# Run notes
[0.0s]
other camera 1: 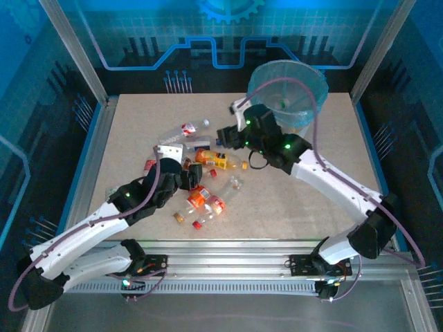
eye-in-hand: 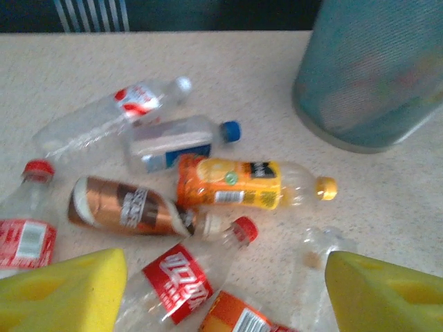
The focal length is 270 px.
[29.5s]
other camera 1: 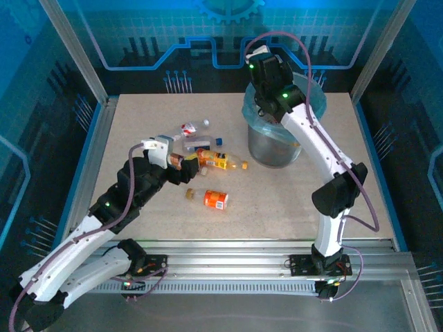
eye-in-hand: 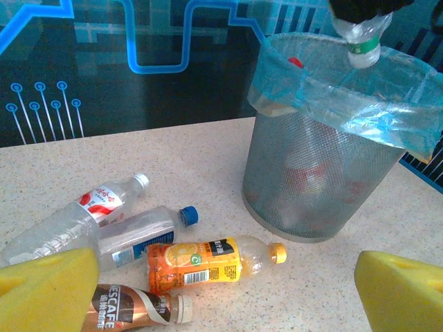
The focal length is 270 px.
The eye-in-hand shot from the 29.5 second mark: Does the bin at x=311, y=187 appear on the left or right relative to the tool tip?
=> Right.
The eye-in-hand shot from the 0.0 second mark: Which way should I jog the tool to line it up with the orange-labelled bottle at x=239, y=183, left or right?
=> Right.
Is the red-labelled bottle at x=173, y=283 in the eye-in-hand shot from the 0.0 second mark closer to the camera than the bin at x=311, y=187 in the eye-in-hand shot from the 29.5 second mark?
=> Yes.
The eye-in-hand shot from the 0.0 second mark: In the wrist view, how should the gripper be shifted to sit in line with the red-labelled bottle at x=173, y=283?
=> 4.6 cm to the left / 13.2 cm down.
